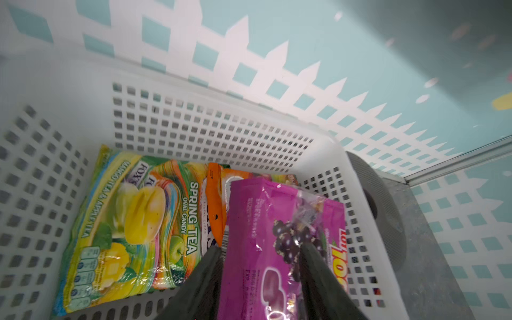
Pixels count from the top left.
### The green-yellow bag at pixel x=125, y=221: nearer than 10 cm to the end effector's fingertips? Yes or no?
no

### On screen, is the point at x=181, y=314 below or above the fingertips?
below

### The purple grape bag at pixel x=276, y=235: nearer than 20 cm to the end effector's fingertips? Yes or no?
yes

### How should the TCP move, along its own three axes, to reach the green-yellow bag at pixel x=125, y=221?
left: 12.4 cm, down: 3.9 cm, forward: 6.0 cm

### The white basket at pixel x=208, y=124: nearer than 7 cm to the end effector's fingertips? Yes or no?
no

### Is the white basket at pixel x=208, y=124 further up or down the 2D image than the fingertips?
up

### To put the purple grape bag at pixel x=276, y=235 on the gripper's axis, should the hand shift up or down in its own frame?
down

